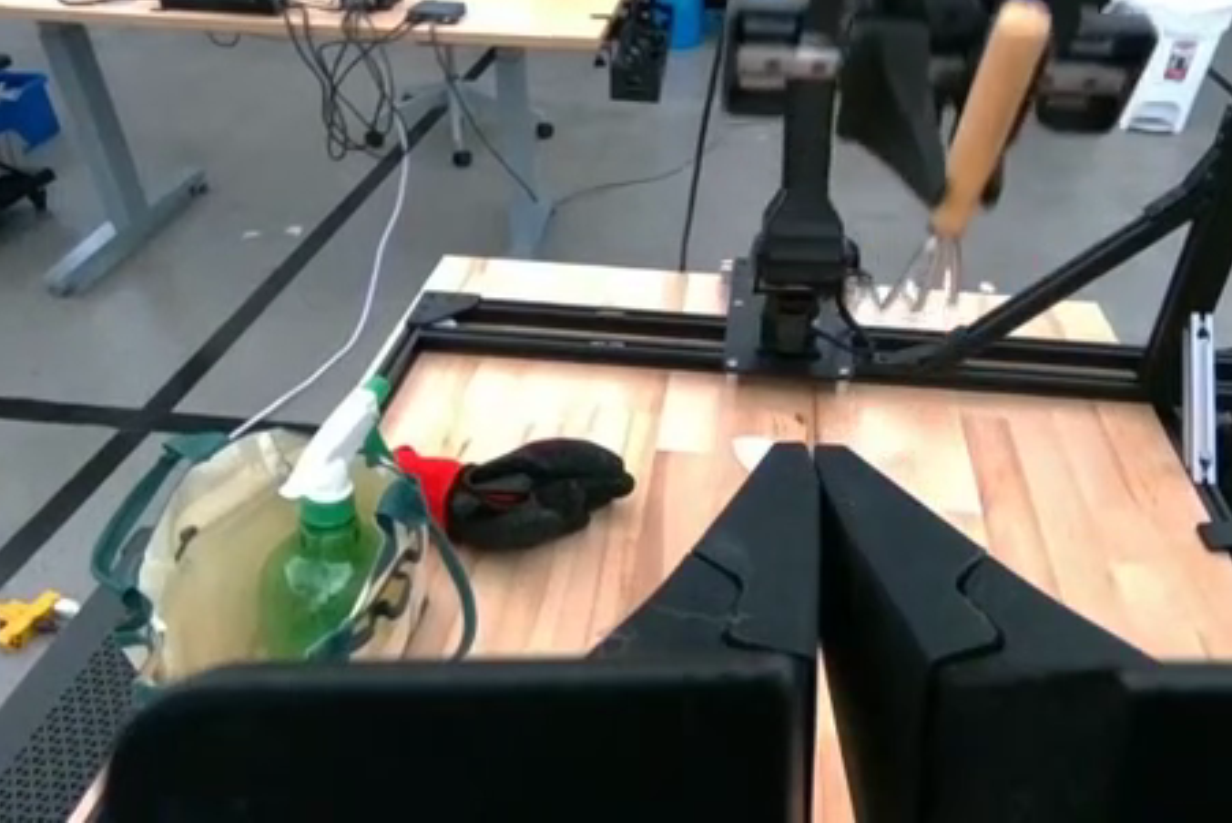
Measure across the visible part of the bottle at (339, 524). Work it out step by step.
Real size ~ 5.0 cm
Edge pixels: (298, 514), (380, 535)
Size in pixels = sqrt((380 - 298)**2 + (535 - 514)**2) = 85 px
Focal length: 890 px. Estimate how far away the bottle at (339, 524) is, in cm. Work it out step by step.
Depth = focal length * real size / size in pixels = 890 * 5.0 / 85 = 52.4 cm
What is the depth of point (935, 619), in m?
0.064
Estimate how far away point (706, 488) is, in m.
0.744
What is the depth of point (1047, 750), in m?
0.042
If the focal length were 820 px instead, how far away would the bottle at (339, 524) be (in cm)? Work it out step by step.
Depth = focal length * real size / size in pixels = 820 * 5.0 / 85 = 48.2 cm
